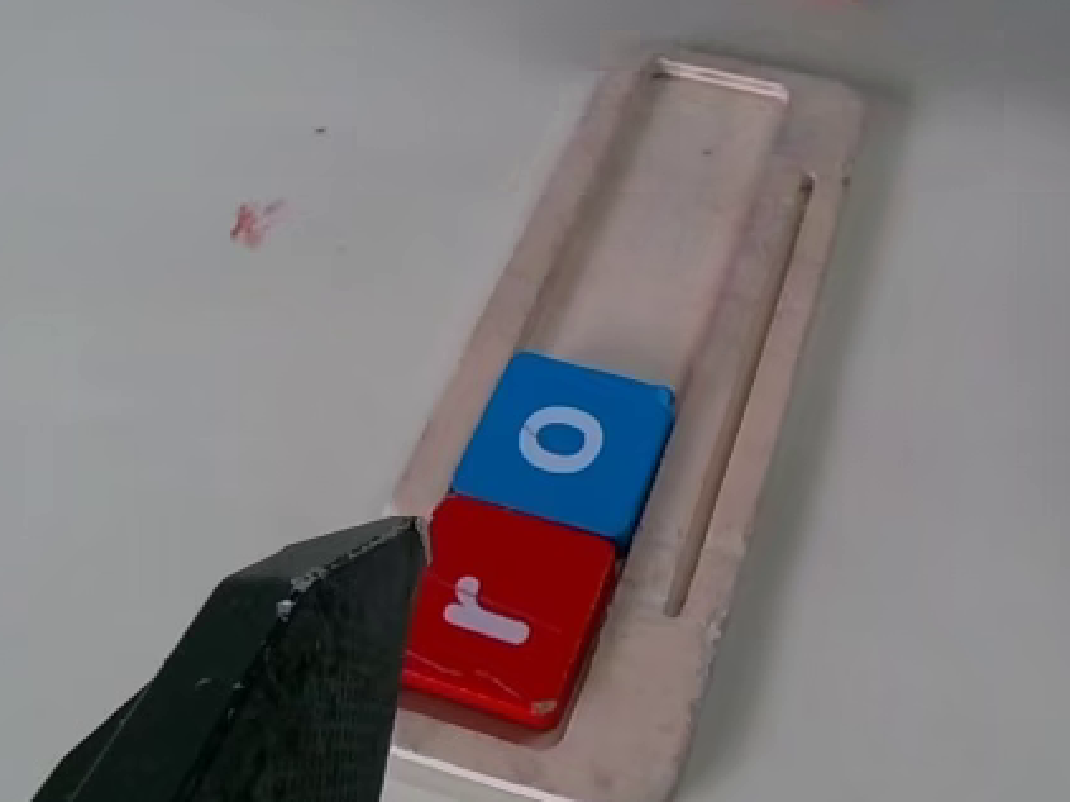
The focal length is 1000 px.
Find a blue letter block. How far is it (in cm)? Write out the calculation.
Location: (565, 449)
Edges: (484, 413), (654, 473)
Apparent span = √((654 − 484)² + (473 − 413)²) = 180 px
Physical span ≈ 3.1 cm
Depth = focal length × physical span / apparent span = 1000 × 3.1 / 180 = 17.2 cm
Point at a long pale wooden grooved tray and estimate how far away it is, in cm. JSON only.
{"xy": [676, 236], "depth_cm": 20.1}
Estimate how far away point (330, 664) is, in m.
0.076
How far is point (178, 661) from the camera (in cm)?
6.6
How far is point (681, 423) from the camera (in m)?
0.179
